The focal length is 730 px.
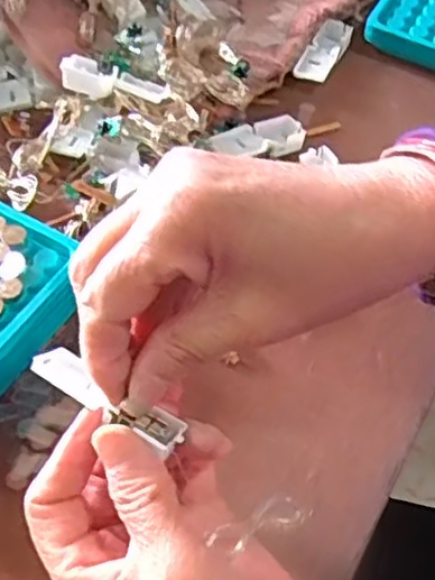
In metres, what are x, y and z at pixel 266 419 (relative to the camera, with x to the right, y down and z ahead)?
(0.022, 0.059, 0.323)

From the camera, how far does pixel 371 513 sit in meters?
0.296

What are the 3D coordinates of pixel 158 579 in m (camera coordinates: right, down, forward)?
(-0.019, 0.092, 0.224)

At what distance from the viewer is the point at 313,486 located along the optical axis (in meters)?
0.306

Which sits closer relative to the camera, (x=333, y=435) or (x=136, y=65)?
(x=333, y=435)

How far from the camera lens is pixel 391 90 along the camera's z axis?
45.7cm

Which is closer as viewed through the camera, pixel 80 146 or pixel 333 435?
pixel 333 435

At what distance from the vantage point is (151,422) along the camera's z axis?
259 millimetres

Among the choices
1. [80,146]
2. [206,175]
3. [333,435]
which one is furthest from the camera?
[80,146]

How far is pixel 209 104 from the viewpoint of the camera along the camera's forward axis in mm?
415

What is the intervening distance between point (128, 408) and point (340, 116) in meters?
0.259

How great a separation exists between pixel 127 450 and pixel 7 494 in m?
0.096

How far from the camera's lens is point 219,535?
0.264m

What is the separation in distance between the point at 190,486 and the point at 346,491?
7.1 centimetres

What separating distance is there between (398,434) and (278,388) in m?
0.059

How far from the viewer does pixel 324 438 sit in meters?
0.320

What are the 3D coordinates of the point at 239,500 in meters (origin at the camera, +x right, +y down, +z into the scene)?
(0.009, 0.089, 0.298)

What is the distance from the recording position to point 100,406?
0.834ft

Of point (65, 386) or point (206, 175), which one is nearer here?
point (206, 175)

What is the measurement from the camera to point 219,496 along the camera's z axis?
0.942 ft

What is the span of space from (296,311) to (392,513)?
344mm

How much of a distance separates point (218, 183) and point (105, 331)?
0.196 ft

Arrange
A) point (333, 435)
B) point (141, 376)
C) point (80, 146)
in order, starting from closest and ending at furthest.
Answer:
1. point (141, 376)
2. point (333, 435)
3. point (80, 146)
